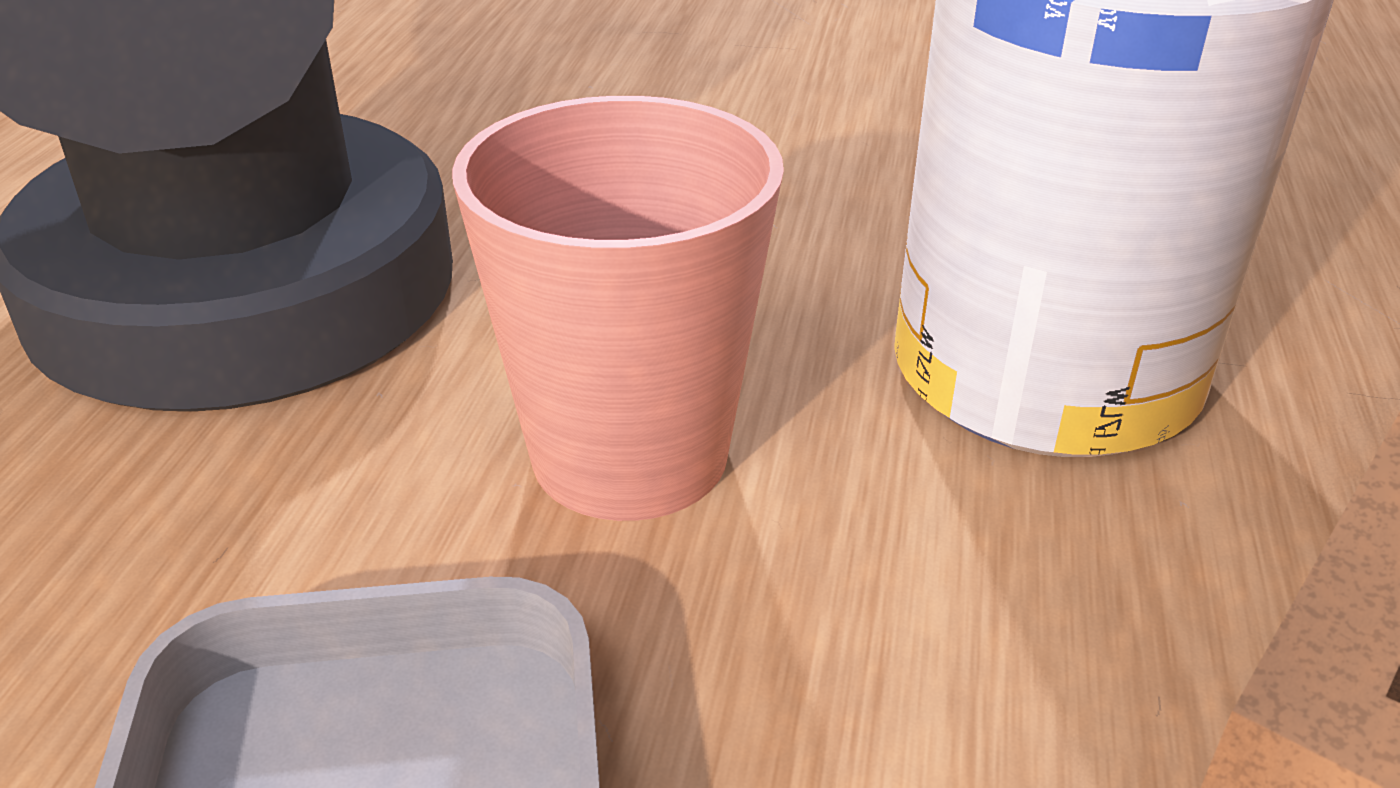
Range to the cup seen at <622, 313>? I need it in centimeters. The cup seen at <622, 313> is at a depth of 26.0 cm.
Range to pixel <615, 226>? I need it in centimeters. Pixel <615, 226> is at a depth of 31.9 cm.
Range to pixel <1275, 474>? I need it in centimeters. Pixel <1275, 474> is at a depth of 32.2 cm.
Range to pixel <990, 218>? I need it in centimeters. Pixel <990, 218> is at a depth of 29.2 cm.
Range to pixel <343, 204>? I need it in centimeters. Pixel <343, 204> is at a depth of 36.3 cm.
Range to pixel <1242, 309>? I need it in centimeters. Pixel <1242, 309> is at a depth of 38.4 cm.
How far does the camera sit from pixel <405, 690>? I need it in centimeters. Looking through the camera, pixel <405, 690> is about 26.1 cm away.
